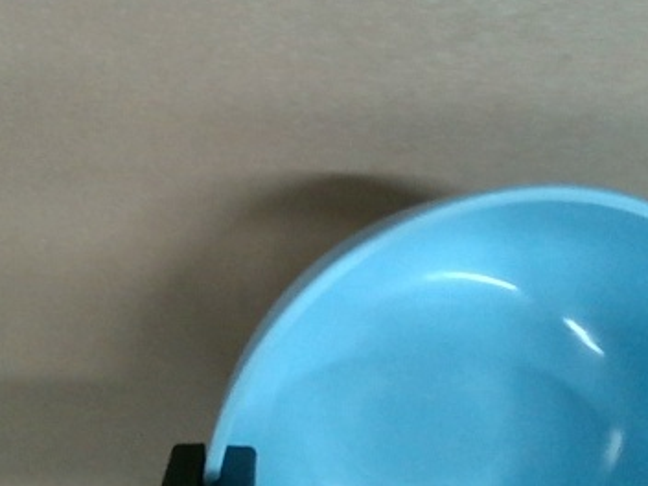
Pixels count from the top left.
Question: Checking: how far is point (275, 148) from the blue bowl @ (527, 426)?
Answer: 4 inches

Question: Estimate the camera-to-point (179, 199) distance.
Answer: 7 inches

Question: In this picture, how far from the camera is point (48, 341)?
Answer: 7 inches

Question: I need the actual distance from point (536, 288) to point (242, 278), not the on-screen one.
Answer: 3 inches

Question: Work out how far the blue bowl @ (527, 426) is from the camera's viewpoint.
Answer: 7 inches

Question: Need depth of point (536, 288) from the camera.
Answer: 7 inches

